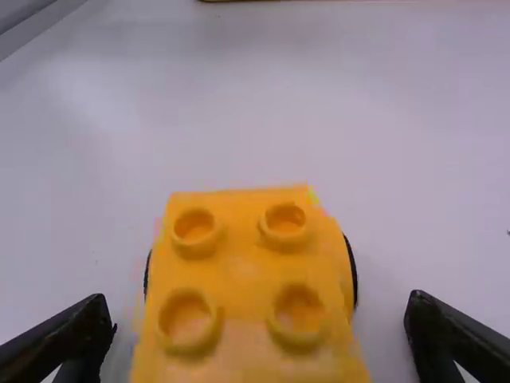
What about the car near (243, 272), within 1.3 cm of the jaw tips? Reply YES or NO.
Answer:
NO
